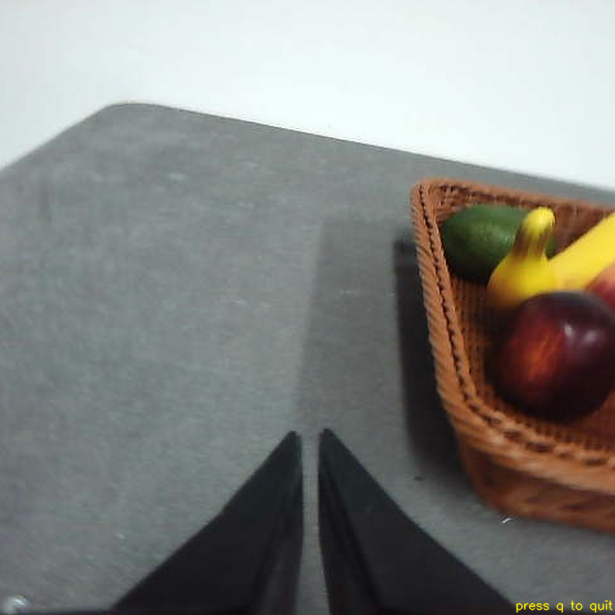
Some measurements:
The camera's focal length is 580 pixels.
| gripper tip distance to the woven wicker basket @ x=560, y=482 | 5 inches. |
